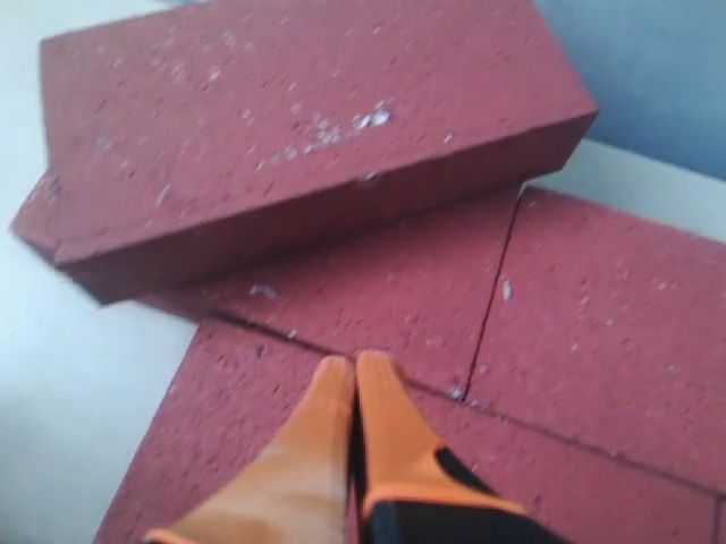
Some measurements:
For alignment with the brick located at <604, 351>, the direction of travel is right.
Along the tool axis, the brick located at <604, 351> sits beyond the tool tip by 12.5 centimetres.
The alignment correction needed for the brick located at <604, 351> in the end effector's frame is 11.5 centimetres to the right and 6.5 centimetres down.
